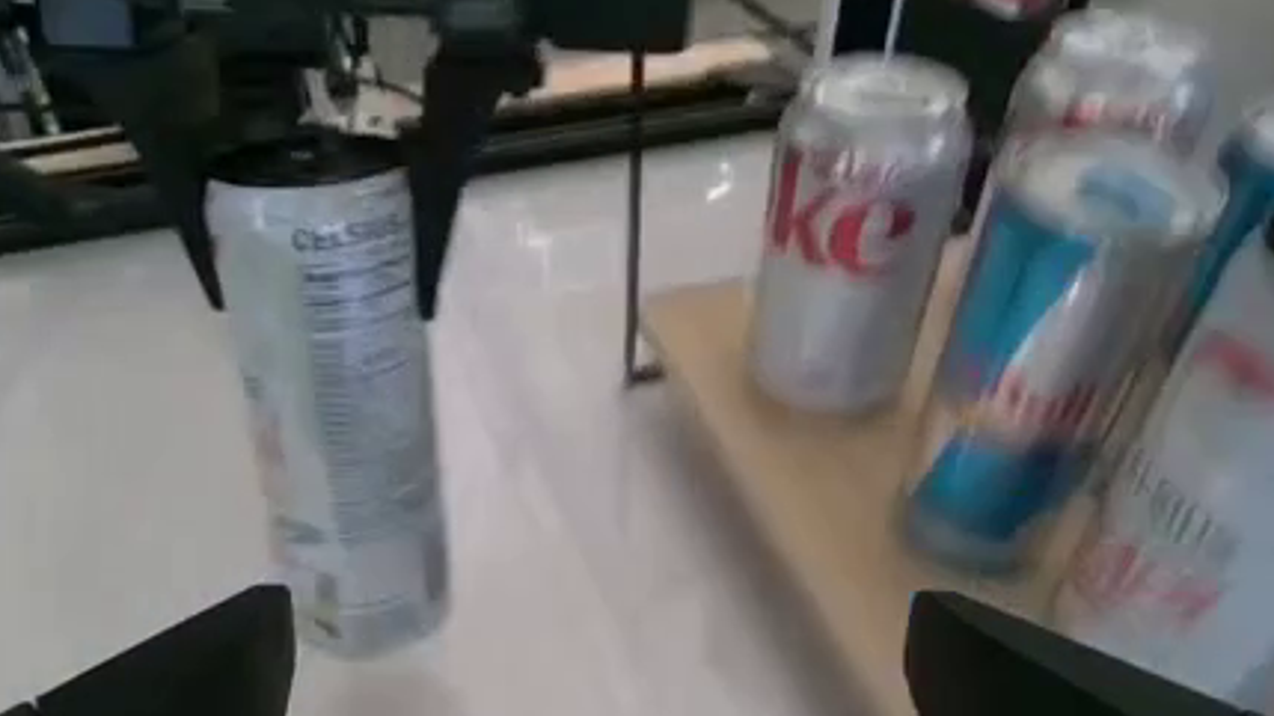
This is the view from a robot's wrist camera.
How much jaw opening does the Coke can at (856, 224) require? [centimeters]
around 6.0 centimeters

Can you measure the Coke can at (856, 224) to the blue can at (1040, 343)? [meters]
around 0.086 meters

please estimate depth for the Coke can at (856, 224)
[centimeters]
around 32.5 centimeters

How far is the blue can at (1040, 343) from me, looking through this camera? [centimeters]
around 26.0 centimeters

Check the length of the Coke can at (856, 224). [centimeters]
around 13.1 centimeters

